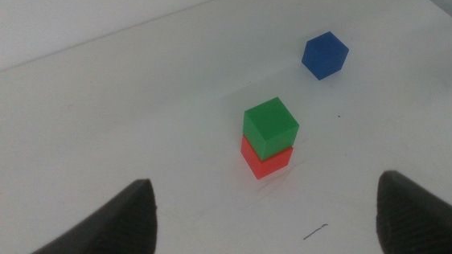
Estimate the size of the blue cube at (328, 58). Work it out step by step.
Real size ≈ 7.4 cm
Edges: (310, 40), (339, 70)
Size in the image = √((339 − 310)² + (70 − 40)²) = 42 px
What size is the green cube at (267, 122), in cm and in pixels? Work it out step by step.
Real size ≈ 6.4 cm
Edges: (259, 105), (281, 150)
Size in the image = √((281 − 259)² + (150 − 105)²) = 50 px
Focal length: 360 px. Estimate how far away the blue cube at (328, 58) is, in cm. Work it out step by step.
Distance from the camera = focal length × real size ÷ size in the image = 360 × 7.4 ÷ 42 = 63.4 cm
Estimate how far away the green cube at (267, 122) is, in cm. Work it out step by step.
Distance from the camera = focal length × real size ÷ size in the image = 360 × 6.4 ÷ 50 = 46.1 cm
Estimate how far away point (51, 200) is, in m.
0.47
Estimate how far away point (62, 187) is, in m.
0.48
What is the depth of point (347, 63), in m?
0.67
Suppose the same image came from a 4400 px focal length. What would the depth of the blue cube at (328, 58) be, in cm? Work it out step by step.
Distance from the camera = focal length × real size ÷ size in the image = 4400 × 7.4 ÷ 42 = 775.2 cm
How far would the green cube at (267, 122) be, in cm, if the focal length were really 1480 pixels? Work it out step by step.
Distance from the camera = focal length × real size ÷ size in the image = 1480 × 6.4 ÷ 50 = 189.4 cm
